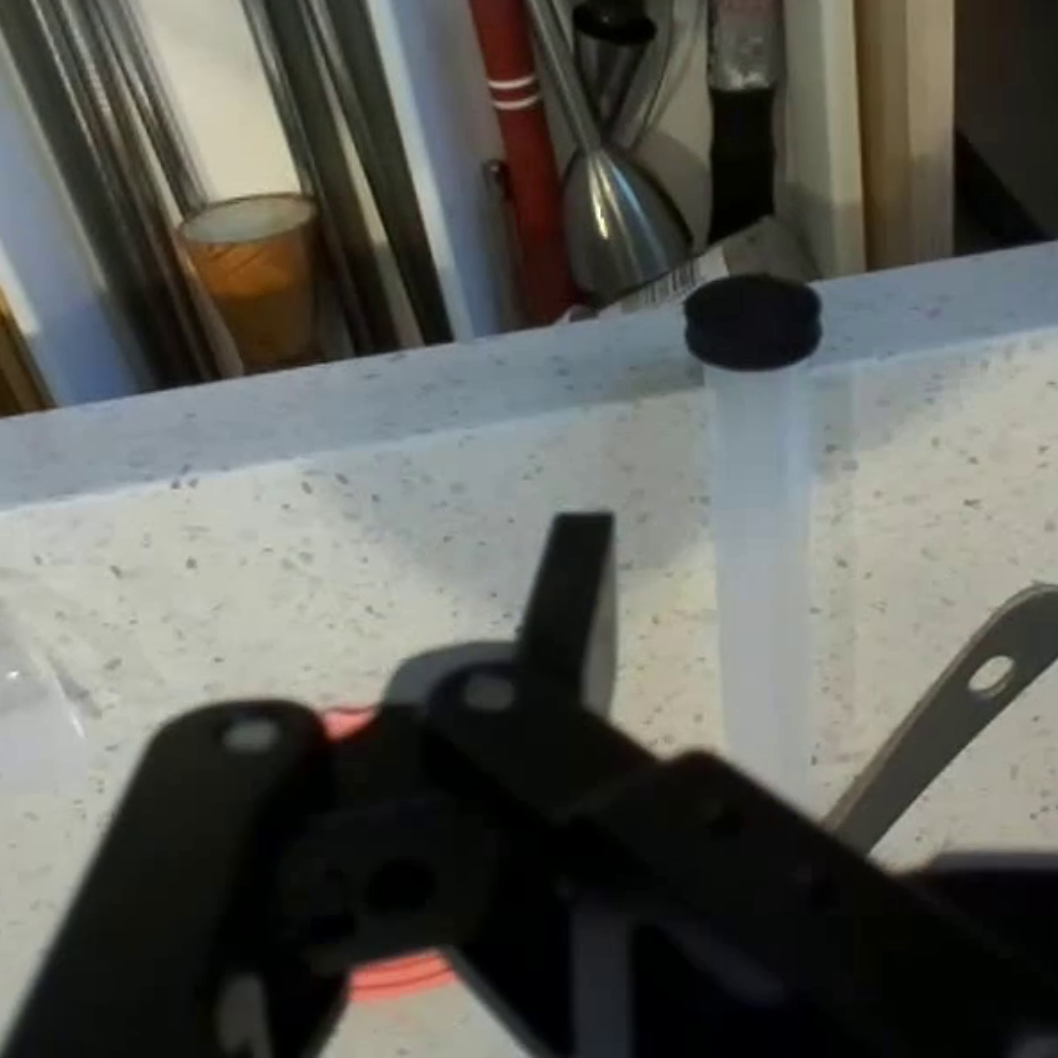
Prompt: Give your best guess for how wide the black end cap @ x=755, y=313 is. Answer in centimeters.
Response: 2.7 centimeters

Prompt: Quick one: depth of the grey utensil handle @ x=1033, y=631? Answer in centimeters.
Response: Depth: 34.3 centimeters.

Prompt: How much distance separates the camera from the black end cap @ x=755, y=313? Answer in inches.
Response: Roughly 10.3 inches.

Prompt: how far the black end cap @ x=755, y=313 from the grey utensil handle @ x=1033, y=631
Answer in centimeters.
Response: I'd say 13.4 centimeters.

